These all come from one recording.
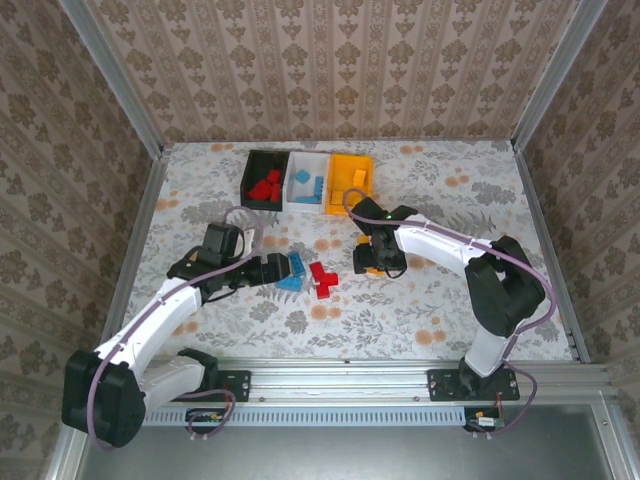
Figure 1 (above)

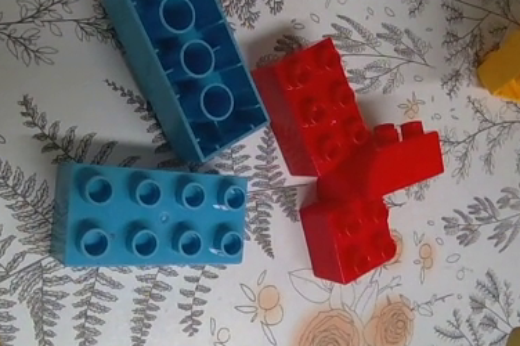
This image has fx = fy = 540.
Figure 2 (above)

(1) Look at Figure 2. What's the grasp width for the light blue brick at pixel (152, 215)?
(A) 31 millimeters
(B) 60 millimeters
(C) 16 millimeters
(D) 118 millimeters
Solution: (A)
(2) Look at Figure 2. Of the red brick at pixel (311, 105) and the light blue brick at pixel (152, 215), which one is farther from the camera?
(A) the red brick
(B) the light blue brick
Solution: (A)
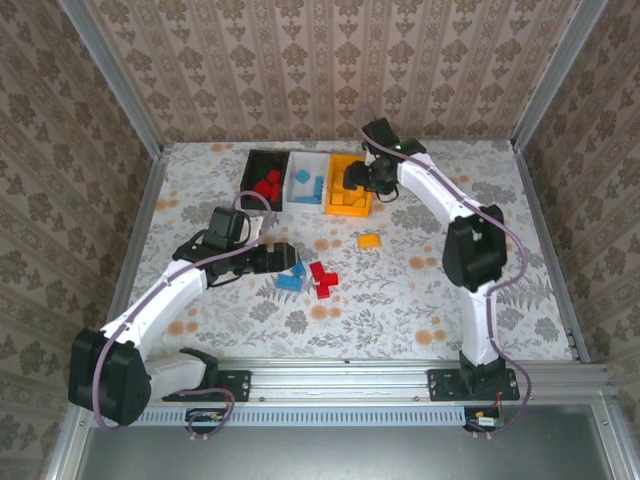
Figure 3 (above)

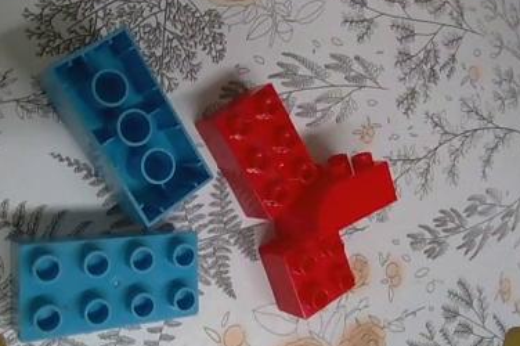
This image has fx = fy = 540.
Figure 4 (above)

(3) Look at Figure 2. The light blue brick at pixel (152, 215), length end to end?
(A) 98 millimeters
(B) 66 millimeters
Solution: (B)
